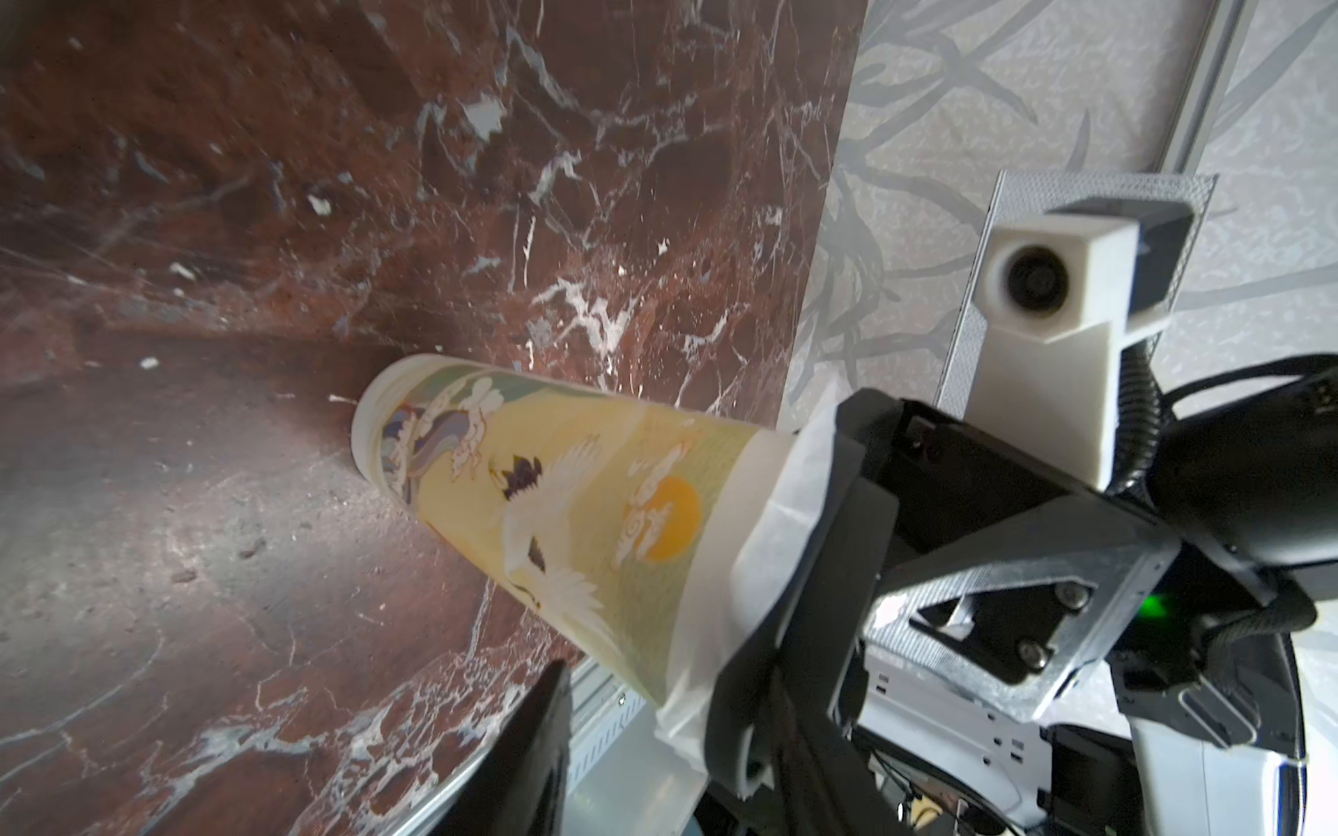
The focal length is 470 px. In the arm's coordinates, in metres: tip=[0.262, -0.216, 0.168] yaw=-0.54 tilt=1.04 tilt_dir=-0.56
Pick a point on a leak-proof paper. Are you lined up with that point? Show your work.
Leak-proof paper: pixel (780, 522)
Spot straight below the gripper: (665, 681)
Error right in the image ≈ 0.024 m
Error up in the image ≈ 0.026 m
Image right, in the arm's axes = (cos(yaw), sin(yaw)) = (cos(-0.54), sin(-0.54)) = (0.858, -0.514)
Image up, in the arm's axes = (-sin(yaw), cos(yaw)) = (0.514, 0.858)
Move = error right * image right + error up * image up = 0.024 * (0.858, -0.514) + 0.026 * (0.514, 0.858) = (0.034, 0.010) m
New position = tip + move = (0.262, -0.216) + (0.034, 0.010) = (0.296, -0.206) m
Distance to move = sqrt(0.034^2 + 0.010^2) = 0.035 m
Lined up (within 0.02 m)? 0.035 >= 0.02, so no
